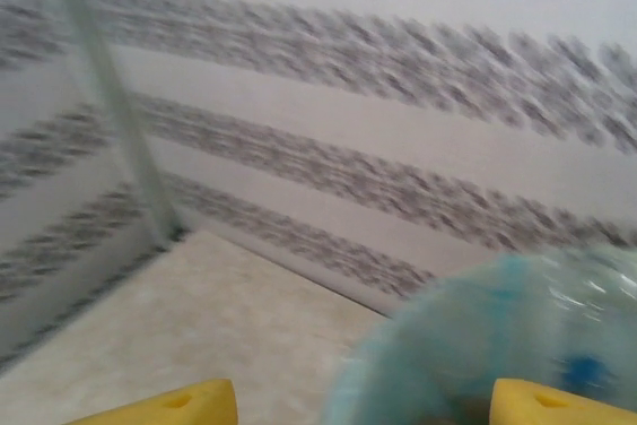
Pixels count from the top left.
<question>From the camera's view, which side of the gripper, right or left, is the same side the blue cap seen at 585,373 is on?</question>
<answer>right</answer>
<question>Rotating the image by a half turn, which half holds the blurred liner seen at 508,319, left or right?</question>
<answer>left</answer>
